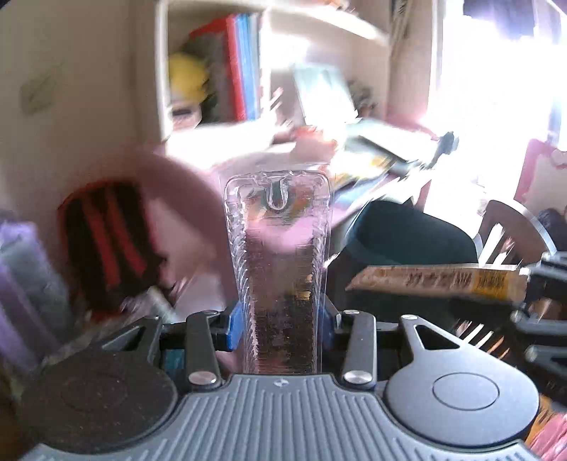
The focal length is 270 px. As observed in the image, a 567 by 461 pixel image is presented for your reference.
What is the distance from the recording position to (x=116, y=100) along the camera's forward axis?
53.0cm

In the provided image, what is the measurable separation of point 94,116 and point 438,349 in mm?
771

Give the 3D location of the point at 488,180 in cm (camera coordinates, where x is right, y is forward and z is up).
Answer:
(218.2, 208.3, 57.9)

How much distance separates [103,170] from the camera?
22.83 inches

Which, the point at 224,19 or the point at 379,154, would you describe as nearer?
the point at 224,19

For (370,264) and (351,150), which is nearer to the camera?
(370,264)

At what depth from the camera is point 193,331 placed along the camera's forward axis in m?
0.084

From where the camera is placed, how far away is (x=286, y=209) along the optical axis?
0.369 ft

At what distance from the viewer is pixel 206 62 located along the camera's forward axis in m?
0.517

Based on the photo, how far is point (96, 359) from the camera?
0.183 ft

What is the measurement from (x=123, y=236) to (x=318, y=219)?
670mm

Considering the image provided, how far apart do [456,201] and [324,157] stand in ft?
8.267

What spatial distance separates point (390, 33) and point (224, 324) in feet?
4.622

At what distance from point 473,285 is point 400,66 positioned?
134.6 cm

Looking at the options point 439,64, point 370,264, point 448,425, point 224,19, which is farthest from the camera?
point 439,64

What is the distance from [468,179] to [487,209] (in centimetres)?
235.5

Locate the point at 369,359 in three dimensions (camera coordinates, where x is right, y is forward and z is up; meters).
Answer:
(0.025, 0.065, -0.034)

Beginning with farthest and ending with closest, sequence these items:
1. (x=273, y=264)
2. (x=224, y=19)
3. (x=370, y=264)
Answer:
(x=224, y=19) → (x=370, y=264) → (x=273, y=264)

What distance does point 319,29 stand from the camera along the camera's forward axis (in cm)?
85.3

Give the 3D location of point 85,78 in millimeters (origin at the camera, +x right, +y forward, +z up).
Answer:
(-493, 440, 397)

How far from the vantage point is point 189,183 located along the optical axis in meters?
0.398

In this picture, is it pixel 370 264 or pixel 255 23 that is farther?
pixel 255 23

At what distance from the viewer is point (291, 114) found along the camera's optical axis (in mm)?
842
